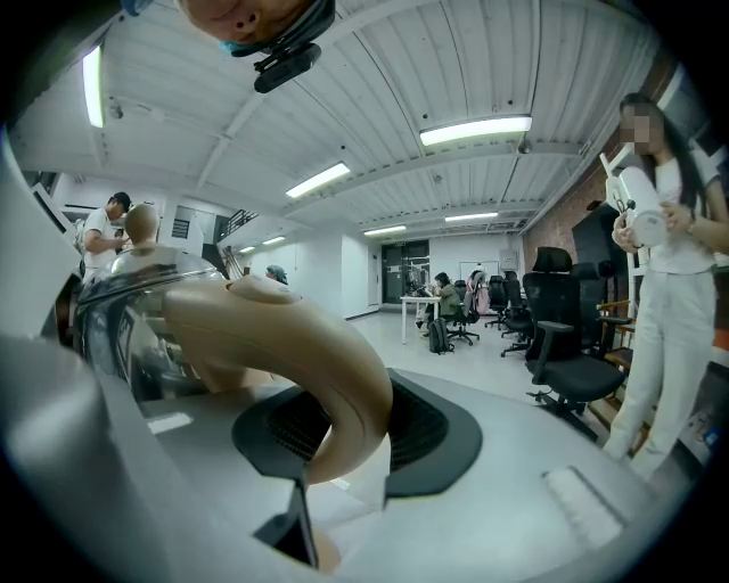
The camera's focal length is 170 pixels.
<question>From this vantage point, how far off is the spot at pixel 379,222?</question>
<answer>4.7 meters.</answer>
<question>How much distance separates the camera from the spot at pixel 275,224?</question>
<answer>4.7 meters.</answer>
<question>Please determine how far apart the spot at pixel 275,224 and the spot at pixel 501,371 are.</question>
<answer>5.9 meters.</answer>
<question>Pick the nearer of the spot at pixel 501,371 and the spot at pixel 337,268.</question>
<answer>The spot at pixel 501,371.</answer>
<question>How much distance separates the camera from the spot at pixel 263,229?</question>
<answer>4.8 meters.</answer>
<question>What's the distance to the spot at pixel 327,193 from the camera position?</question>
<answer>3.0 meters.</answer>
<question>Is the spot at pixel 473,165 more distant from the camera than 0.93 meters? Yes or no?</question>
<answer>Yes.</answer>
